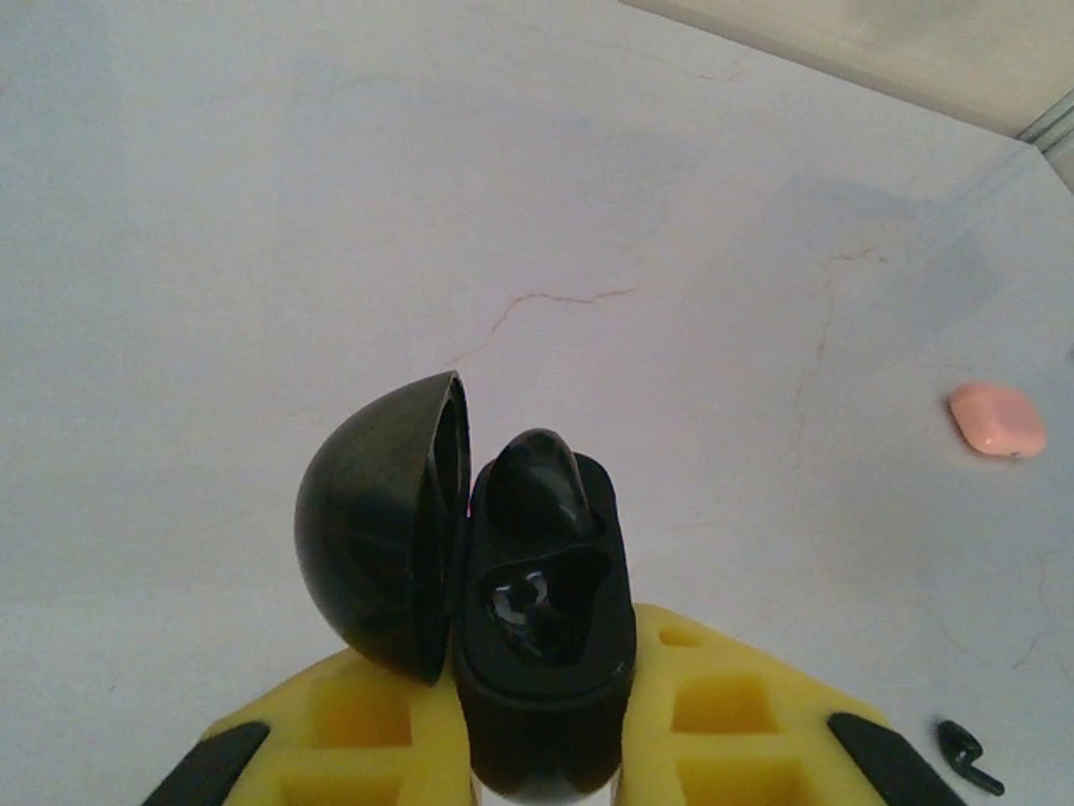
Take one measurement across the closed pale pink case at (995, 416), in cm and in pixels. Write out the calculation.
True size ≈ 4.4 cm
Edge pixels: (995, 385), (995, 457)
Apparent size = 457 - 385 = 72 px
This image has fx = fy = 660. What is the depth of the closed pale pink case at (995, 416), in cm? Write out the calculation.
Distance = focal length * true size / apparent size = 660 * 4.4 / 72 = 40.3 cm
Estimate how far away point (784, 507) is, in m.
0.298
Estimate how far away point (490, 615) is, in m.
0.074
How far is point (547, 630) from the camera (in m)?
0.076
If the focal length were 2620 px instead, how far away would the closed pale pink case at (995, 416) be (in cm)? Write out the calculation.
Distance = focal length * true size / apparent size = 2620 * 4.4 / 72 = 160.1 cm
